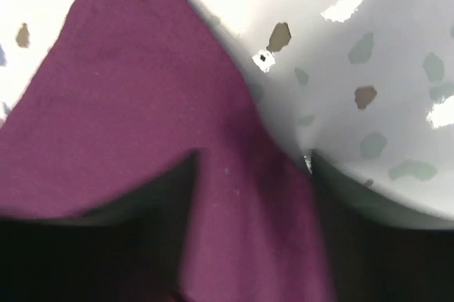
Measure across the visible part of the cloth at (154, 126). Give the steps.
Real size ≈ 18.7 cm
Opposite edges: (43, 62), (316, 221)
Size in the image = √((316 - 43)² + (221 - 62)²) = 316 px
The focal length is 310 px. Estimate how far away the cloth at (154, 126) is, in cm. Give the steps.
Distance = focal length · real size / size in the image = 310 · 18.7 / 316 = 18.3 cm
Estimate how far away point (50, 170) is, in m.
0.230
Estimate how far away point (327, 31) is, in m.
0.126
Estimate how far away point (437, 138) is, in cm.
12.8
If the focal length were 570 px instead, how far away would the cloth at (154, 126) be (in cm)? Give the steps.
Distance = focal length · real size / size in the image = 570 · 18.7 / 316 = 33.7 cm
